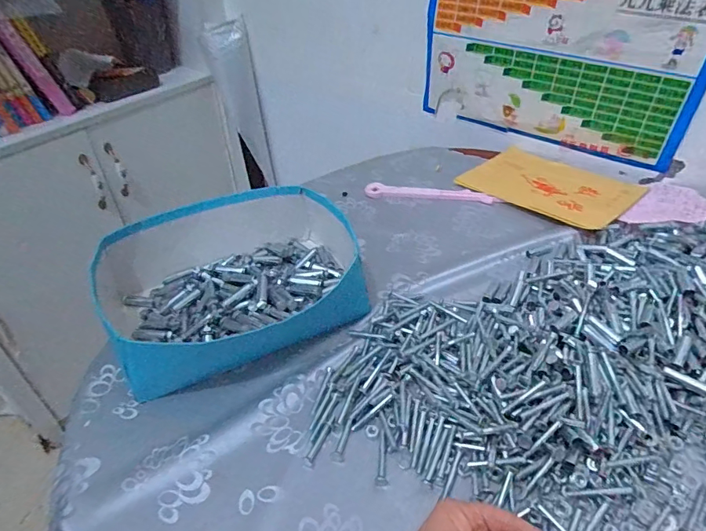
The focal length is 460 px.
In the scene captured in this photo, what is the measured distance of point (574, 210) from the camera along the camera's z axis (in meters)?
0.724

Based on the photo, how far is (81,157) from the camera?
1.042 meters

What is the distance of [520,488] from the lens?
1.323 ft

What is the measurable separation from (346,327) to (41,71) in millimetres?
983

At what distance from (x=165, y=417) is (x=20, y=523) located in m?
0.931

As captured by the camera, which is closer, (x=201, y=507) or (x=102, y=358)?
(x=201, y=507)

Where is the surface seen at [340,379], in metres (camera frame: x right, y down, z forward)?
(-0.013, 0.124, 0.501)

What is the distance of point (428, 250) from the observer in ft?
2.252

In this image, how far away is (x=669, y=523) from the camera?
1.250 ft

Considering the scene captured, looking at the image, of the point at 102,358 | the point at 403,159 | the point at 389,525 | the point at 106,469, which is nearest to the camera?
the point at 389,525

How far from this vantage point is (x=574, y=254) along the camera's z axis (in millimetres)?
645

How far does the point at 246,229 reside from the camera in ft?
2.273

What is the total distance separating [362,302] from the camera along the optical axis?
576 mm

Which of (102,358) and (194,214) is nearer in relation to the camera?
(102,358)

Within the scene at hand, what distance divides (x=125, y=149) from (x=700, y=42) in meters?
1.144

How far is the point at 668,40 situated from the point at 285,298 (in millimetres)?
664

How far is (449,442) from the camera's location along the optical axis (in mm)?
436

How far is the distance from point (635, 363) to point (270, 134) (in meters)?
1.145

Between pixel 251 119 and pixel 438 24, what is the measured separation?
0.661 meters

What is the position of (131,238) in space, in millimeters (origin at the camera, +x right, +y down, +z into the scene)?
(-284, -35, 592)

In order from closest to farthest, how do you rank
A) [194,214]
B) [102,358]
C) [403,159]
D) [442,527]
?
[442,527], [102,358], [194,214], [403,159]

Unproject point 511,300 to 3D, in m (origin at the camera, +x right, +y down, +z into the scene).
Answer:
(0.198, 0.044, 0.578)

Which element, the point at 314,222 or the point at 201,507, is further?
the point at 314,222
